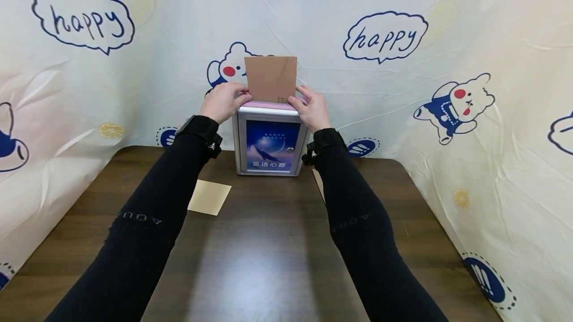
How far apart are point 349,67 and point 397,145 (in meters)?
0.434

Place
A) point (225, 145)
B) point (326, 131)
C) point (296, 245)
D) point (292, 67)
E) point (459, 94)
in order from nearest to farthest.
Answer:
point (326, 131) → point (292, 67) → point (296, 245) → point (459, 94) → point (225, 145)

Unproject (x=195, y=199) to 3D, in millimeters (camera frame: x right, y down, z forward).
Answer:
(-258, 120, 581)

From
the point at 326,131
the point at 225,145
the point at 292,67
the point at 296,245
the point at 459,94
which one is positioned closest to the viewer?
the point at 326,131

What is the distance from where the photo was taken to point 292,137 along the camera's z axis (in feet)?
1.825

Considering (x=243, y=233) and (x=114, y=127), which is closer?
(x=243, y=233)

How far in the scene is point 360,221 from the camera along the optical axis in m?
0.282

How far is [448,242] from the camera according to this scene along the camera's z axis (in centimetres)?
59.1

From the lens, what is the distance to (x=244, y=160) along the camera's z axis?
0.622 m

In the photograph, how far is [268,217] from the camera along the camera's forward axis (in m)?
0.576

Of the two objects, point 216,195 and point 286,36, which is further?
point 216,195

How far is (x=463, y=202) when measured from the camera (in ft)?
1.741

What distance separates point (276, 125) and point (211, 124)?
17.6 cm

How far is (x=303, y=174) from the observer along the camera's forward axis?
2.403 ft

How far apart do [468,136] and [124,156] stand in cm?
102.0

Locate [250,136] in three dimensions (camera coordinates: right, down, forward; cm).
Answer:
(-9.9, -6.9, 54.7)

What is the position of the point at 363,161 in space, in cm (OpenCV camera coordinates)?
(30.0, 0.7, 84.0)

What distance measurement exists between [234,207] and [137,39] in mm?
486

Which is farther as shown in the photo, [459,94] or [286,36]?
[459,94]

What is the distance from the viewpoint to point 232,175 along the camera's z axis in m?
0.679

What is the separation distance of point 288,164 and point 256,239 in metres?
0.255

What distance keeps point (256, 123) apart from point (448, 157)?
0.561 m

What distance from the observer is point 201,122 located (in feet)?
1.222
